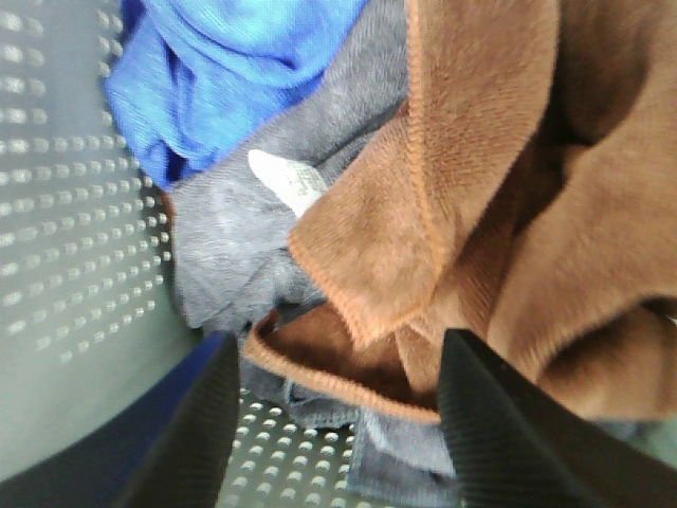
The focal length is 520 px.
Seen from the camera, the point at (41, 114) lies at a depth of 188 mm.
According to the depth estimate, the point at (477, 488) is 97 mm from the camera.
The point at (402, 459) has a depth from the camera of 209 mm.
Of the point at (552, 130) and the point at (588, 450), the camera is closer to the point at (588, 450).
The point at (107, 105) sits 227 mm from the camera.
